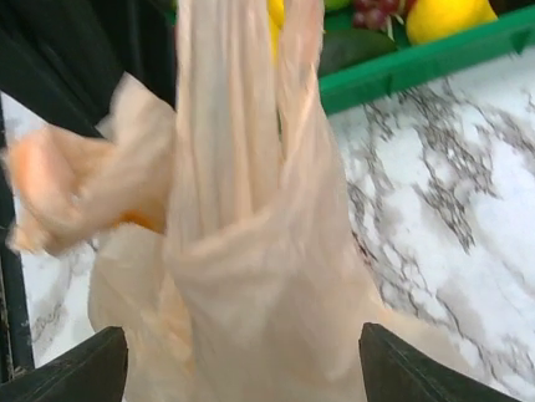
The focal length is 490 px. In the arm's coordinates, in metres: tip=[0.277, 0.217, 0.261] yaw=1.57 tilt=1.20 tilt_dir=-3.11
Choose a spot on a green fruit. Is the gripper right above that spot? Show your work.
Green fruit: at (348, 47)
Going straight down, the gripper lands at: (285, 397)
Error right in the picture ≈ 0.063 m
Error up in the picture ≈ 0.276 m
Picture right, in the arm's axes = (cos(yaw), sin(yaw)) = (cos(1.57), sin(1.57)) = (0.001, 1.000)
Picture up, in the arm's axes = (-sin(yaw), cos(yaw)) = (-1.000, 0.001)
Move = error right × picture right + error up × picture up = 0.063 × (0.001, 1.000) + 0.276 × (-1.000, 0.001) = (-0.276, 0.063) m
Target = tip + move = (0.277, 0.217) + (-0.276, 0.063) = (0.001, 0.280) m
Length of the move = √((-0.276)² + 0.063²) = 0.283 m
Lined up (within 0.02 m)? 0.283 ≥ 0.02, so no
